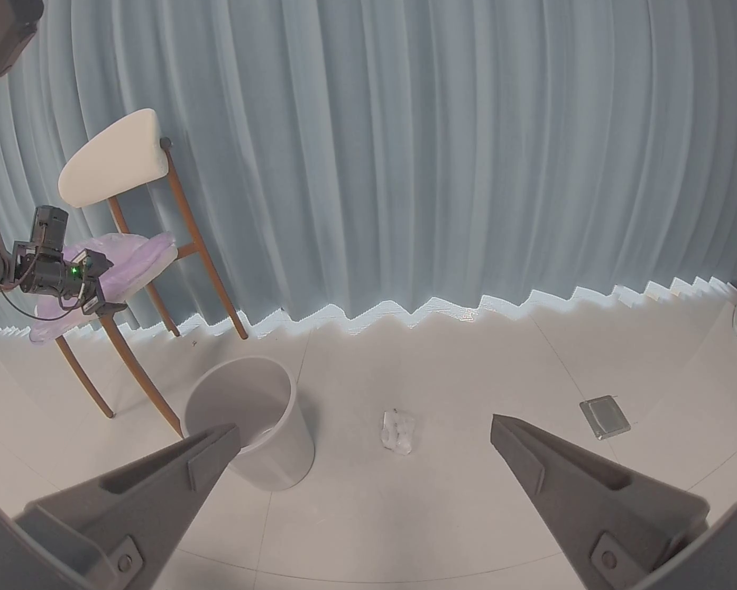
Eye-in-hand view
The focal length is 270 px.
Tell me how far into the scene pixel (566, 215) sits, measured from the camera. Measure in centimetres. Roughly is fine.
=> 77 centimetres or so.
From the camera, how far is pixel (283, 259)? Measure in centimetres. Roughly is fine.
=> It's roughly 85 centimetres from the lens.
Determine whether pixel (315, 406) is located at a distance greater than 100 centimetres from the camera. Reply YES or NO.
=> NO
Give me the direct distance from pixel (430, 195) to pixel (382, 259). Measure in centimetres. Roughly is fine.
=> Around 27 centimetres.
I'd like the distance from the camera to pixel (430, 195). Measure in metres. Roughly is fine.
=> It's roughly 0.76 metres from the lens.
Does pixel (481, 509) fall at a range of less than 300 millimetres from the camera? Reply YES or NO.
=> NO
